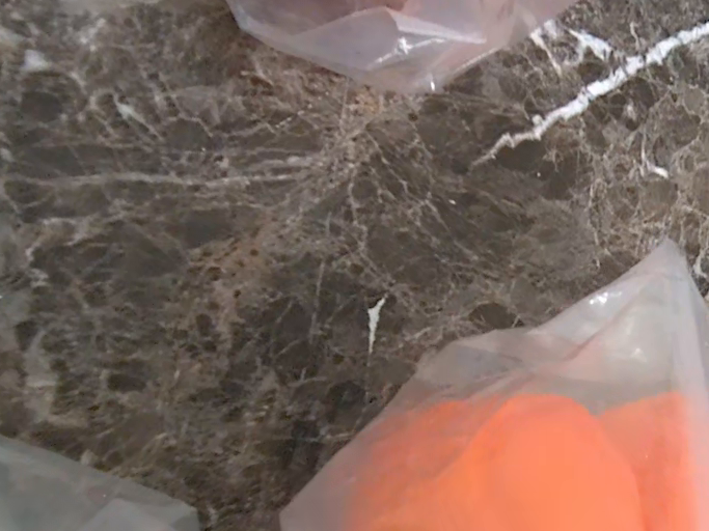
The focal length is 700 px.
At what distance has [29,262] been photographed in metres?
0.205

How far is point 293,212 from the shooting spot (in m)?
0.228

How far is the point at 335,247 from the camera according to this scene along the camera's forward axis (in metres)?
0.227

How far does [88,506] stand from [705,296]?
0.219 m

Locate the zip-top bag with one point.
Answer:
(686,348)

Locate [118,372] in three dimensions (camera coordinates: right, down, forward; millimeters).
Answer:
(-54, 27, 200)

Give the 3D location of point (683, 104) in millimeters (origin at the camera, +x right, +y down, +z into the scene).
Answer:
(144, -70, 297)

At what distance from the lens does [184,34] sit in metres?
0.238

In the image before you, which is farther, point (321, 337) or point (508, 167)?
point (508, 167)

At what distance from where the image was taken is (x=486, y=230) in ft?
0.803

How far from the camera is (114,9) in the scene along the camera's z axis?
9.27 inches

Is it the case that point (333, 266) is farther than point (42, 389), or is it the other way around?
point (333, 266)

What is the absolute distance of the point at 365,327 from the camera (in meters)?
0.221

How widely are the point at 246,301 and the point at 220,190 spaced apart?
0.101 ft

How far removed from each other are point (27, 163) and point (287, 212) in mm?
59

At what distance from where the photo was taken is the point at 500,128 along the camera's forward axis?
26.2 cm

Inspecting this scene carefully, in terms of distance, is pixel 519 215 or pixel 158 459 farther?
pixel 519 215

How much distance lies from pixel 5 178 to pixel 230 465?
3.24 inches
